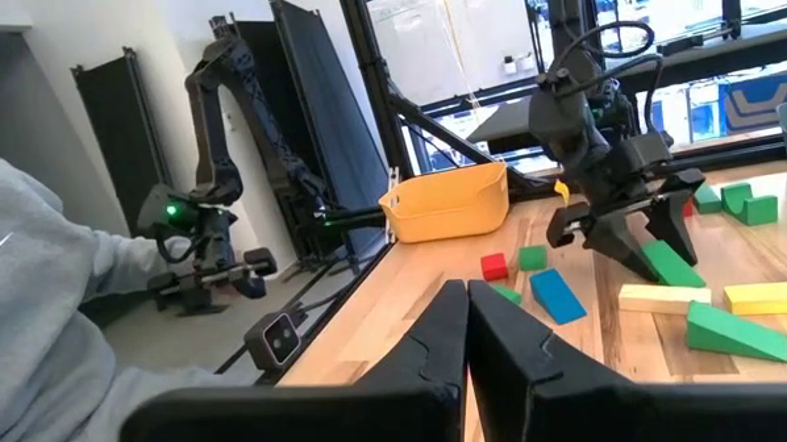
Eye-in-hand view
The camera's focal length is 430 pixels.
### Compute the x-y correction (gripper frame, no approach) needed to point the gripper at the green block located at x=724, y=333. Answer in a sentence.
You point straight at the green block located at x=724, y=333 after moving 21 centimeters right and 13 centimeters down.

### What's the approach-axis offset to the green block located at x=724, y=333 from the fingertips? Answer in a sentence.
Only counting the approach direction, the green block located at x=724, y=333 is forward of the fingertip plane by 17 centimeters.

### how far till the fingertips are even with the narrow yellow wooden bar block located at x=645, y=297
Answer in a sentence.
Moving straight along its axis, the tool tip reaches the level of the narrow yellow wooden bar block located at x=645, y=297 after 24 centimeters.

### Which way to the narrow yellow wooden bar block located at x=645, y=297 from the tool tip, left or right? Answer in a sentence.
To grasp the narrow yellow wooden bar block located at x=645, y=297, the jaws have to slide right.

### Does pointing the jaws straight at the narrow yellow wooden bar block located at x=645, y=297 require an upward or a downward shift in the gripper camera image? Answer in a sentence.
Per the wrist feed, pointing the jaws at the narrow yellow wooden bar block located at x=645, y=297 needs a move down.

